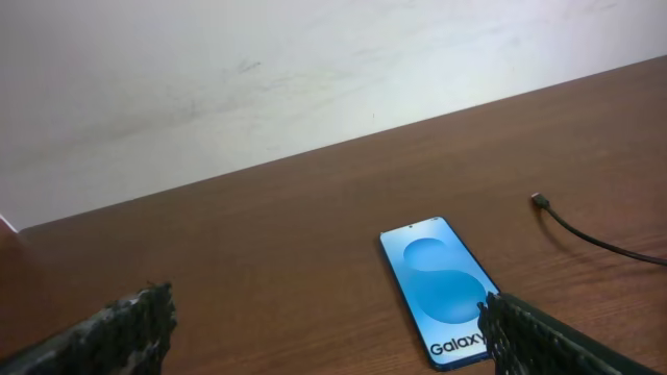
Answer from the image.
- sideways alignment to the phone: 9.9 cm right
- the phone observed depth: 30.0 cm
